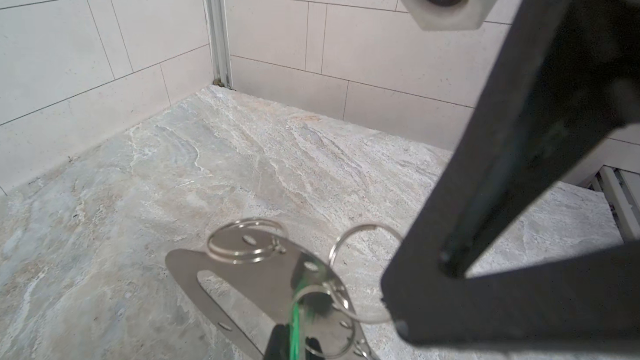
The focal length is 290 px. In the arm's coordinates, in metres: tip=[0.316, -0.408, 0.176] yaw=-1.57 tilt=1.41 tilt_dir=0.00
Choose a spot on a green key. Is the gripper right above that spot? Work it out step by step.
Green key: pixel (294, 345)
Spot straight below the gripper: below the image
Gap right in the image ≈ 0.004 m
Gap up in the image ≈ -0.005 m (as if seen from straight overhead; perspective puts the point's pixel above the landing spot)
Image right, in the arm's axes = (cos(yaw), sin(yaw)) = (cos(-1.57), sin(-1.57)) = (0.001, -1.000)
Image up, in the arm's axes = (-sin(yaw), cos(yaw)) = (1.000, 0.001)
Move = gap right * image right + gap up * image up = 0.004 * (0.001, -1.000) + (-0.005) * (1.000, 0.001) = (-0.005, -0.004) m
Goal = tip + move = (0.316, -0.408) + (-0.005, -0.004) = (0.311, -0.412) m
Length of the move = sqrt((-0.005)^2 + (-0.004)^2) = 0.006 m
Lined up (within 0.02 m)? 0.006 < 0.02, so yes
